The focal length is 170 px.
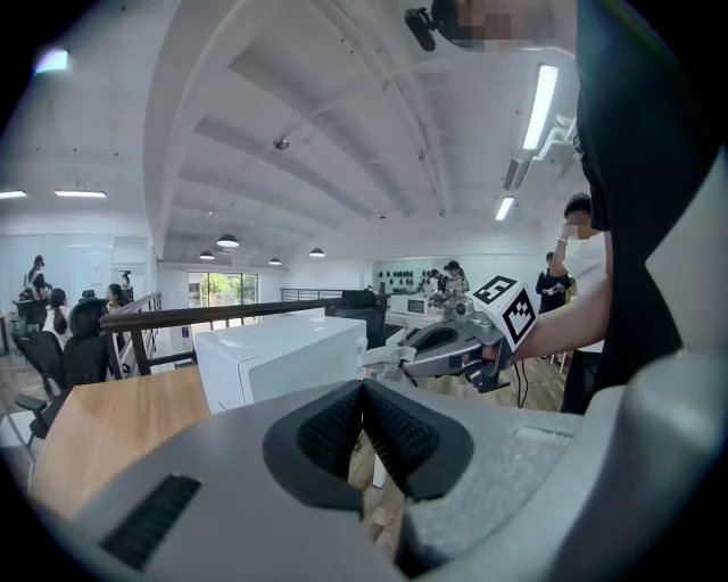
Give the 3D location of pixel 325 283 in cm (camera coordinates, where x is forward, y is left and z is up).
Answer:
(634.8, 140.6, 32.4)

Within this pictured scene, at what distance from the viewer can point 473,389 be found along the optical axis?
1.653 meters

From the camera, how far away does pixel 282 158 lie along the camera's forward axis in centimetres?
276.8

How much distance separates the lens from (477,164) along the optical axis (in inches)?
99.45

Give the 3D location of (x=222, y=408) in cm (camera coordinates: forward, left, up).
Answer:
(28.9, 33.1, -27.4)

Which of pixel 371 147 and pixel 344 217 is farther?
pixel 344 217

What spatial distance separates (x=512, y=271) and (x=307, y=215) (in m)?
6.549

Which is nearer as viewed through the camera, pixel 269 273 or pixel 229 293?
pixel 229 293

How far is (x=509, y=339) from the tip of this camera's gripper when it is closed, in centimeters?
17.5

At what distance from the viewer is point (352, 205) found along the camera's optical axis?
189.12 inches

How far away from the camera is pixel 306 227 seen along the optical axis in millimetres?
6204

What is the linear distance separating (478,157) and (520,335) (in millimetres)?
3851

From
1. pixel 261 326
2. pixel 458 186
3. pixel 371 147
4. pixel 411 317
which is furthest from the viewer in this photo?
pixel 458 186

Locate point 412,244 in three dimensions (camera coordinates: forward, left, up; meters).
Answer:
(5.317, -1.575, 1.527)

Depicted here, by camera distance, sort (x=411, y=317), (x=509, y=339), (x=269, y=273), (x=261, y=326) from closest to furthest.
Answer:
(x=509, y=339) < (x=261, y=326) < (x=411, y=317) < (x=269, y=273)

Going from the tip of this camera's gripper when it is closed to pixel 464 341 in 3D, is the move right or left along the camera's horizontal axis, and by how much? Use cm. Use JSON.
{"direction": "right", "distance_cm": 12.2}

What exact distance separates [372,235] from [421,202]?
1958 mm

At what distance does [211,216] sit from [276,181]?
2762mm

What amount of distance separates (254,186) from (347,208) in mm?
2786

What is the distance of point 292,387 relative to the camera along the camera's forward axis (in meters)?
0.303

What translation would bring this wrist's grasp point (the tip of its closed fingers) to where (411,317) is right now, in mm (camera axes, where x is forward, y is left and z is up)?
(2097, -621, -284)

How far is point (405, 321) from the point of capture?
222.8 cm

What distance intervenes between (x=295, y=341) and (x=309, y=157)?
12.622 ft

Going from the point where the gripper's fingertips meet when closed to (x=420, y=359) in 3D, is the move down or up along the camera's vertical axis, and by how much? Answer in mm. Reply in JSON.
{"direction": "down", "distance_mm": 31}

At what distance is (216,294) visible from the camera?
17.610ft

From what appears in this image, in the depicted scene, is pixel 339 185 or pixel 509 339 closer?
pixel 509 339

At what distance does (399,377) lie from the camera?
20.5 cm
